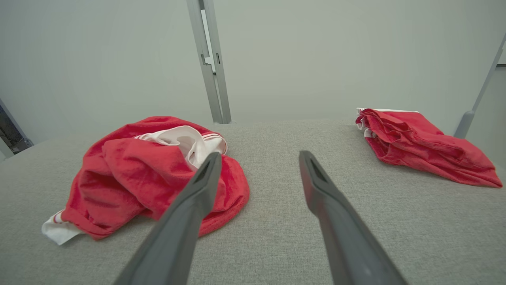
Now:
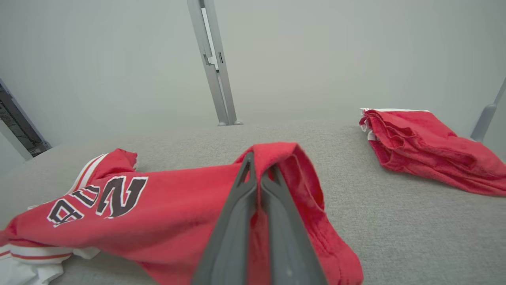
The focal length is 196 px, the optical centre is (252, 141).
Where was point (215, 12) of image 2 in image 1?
[214, 13]
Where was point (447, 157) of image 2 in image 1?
[438, 150]
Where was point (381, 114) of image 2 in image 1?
[377, 112]
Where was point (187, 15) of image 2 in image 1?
[186, 14]
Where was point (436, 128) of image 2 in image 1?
[425, 126]
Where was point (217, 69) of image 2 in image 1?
[214, 71]
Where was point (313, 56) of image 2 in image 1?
[308, 60]
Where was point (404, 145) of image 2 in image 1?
[401, 139]
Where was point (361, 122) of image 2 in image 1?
[357, 121]
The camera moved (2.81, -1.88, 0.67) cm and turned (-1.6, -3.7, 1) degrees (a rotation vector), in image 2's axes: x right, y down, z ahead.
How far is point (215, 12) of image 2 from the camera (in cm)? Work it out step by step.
Match in image 1: (214, 13)
Lens distortion: small
With the camera's turn undone = (214, 13) rotated by (1.6, 3.7, -1) degrees = (224, 7)
Disparity in x = 224 − 215 = 9 px, too small to triangulate
Estimated depth ≈ 60.7 cm
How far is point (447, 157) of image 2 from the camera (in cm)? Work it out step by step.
Match in image 1: (438, 150)
Lens distortion: too large to triangulate
Estimated depth ≈ 23.6 cm
